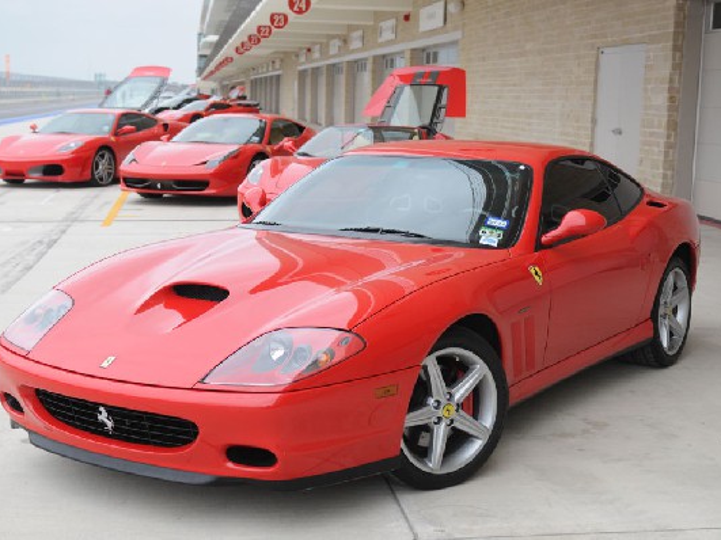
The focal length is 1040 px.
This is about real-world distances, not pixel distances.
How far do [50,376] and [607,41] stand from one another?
1150 centimetres

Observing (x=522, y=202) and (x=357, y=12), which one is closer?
(x=522, y=202)

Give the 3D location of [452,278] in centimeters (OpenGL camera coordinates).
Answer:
(34, -3, -383)

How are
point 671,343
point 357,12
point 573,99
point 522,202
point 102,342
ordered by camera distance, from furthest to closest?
point 357,12, point 573,99, point 671,343, point 522,202, point 102,342

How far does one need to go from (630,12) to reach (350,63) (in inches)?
826

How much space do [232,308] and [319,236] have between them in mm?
941

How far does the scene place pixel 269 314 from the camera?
354 cm

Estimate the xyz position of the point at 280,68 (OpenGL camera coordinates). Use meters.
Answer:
(-4.19, 10.54, -54.09)

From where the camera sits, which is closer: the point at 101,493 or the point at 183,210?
the point at 101,493

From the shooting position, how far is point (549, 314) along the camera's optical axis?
14.1ft

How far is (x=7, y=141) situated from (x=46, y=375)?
545 inches

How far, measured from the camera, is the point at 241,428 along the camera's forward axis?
10.6 feet

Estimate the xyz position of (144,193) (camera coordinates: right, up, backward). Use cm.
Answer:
(-291, 103, -1393)

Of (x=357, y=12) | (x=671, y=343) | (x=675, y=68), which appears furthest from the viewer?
(x=357, y=12)

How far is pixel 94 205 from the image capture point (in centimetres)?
1357

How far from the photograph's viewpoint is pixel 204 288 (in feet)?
12.7

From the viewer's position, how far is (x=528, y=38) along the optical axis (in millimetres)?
16461

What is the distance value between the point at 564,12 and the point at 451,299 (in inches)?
483

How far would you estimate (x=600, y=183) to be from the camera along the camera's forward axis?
5143mm

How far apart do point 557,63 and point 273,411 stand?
1303 centimetres

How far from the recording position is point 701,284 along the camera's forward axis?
794 cm

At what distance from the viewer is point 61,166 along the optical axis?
15.6 metres

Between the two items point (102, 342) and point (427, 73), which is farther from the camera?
point (427, 73)
